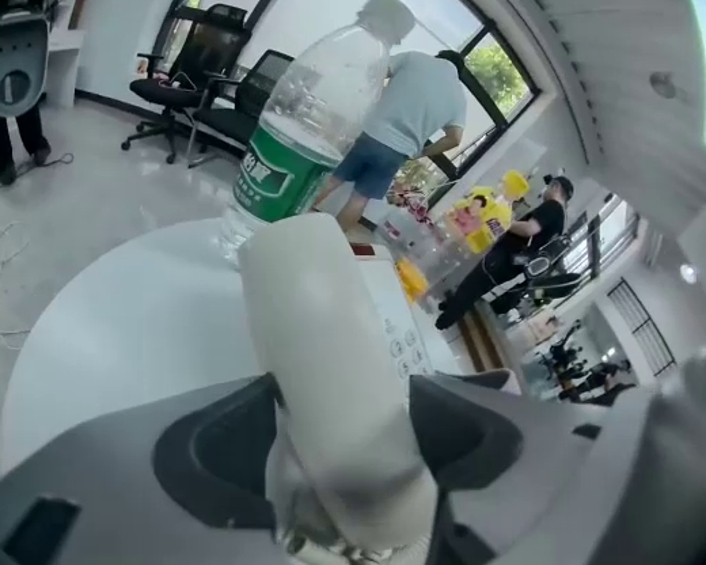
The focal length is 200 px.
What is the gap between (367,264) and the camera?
187 mm

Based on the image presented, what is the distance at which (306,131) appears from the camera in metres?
0.101

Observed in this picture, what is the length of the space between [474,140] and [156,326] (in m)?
3.001

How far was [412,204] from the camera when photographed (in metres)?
2.179

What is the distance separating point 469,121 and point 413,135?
1657 millimetres

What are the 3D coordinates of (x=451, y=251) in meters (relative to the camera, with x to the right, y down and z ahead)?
(0.115, -0.035, 0.227)

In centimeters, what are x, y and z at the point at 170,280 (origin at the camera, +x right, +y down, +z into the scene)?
(-14.8, -0.1, 13.1)

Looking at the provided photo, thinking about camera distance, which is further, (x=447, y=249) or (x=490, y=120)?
(x=490, y=120)

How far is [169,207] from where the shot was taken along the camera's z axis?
894 mm

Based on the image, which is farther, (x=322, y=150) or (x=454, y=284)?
(x=454, y=284)

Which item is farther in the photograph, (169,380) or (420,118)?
(420,118)

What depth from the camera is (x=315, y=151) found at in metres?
0.111

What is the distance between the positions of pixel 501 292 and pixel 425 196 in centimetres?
178.8

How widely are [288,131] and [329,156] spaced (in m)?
0.030

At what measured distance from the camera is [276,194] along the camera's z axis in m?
0.126

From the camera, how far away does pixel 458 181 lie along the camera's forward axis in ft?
7.242

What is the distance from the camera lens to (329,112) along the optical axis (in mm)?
98

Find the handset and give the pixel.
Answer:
(331, 372)
